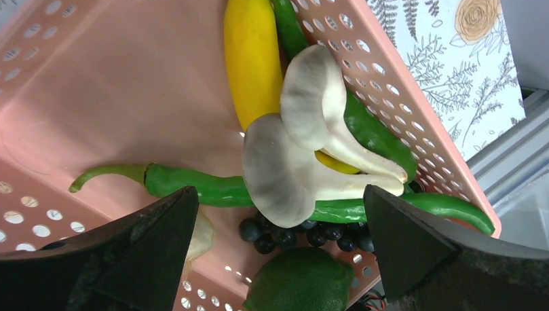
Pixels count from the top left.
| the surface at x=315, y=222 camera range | 9 inches |
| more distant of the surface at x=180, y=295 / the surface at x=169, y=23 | the surface at x=180, y=295 |
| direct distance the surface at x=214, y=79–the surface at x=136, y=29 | 2 inches |
